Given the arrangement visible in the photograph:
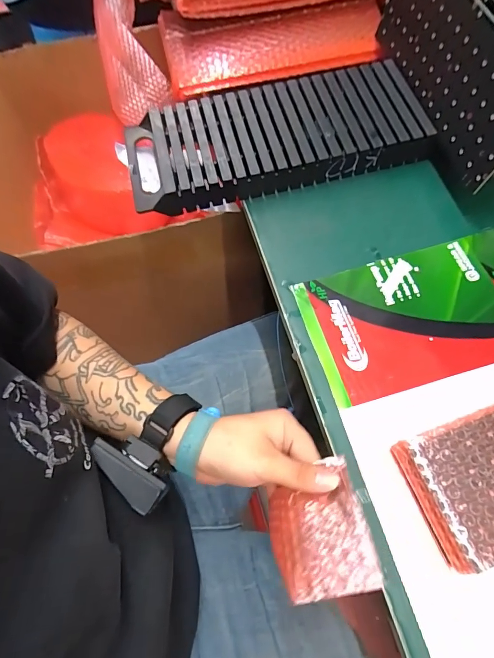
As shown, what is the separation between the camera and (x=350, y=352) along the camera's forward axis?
343 millimetres

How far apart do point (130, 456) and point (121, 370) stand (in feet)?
0.270

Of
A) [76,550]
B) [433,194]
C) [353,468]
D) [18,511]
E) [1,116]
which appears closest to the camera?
[18,511]

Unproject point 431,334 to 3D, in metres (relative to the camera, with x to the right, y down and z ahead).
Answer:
(0.176, 0.008, 0.345)

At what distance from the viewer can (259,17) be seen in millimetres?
530

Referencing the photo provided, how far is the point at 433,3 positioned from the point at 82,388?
1.776 ft

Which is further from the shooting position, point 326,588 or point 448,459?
point 448,459

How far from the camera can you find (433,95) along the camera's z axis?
43.1cm

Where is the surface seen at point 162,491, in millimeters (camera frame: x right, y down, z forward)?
(-67, 132, 285)

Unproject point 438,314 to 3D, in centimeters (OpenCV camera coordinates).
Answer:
(18.7, -1.2, 35.3)

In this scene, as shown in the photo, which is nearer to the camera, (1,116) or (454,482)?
(454,482)

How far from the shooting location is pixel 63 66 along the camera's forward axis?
1.009 m

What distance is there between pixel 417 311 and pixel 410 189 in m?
0.156

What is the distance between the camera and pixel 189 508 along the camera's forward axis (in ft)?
1.292

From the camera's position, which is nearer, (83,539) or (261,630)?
(83,539)

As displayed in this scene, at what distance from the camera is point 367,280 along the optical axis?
377mm

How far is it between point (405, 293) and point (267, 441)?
0.204m

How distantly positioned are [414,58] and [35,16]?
3.872 feet

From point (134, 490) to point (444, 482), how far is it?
0.240 meters

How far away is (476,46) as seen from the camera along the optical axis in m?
0.377

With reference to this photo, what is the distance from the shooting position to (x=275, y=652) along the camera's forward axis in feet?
1.094

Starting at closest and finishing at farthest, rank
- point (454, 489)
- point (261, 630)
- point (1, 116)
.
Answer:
point (454, 489), point (261, 630), point (1, 116)

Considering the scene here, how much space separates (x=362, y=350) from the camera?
1.121 feet
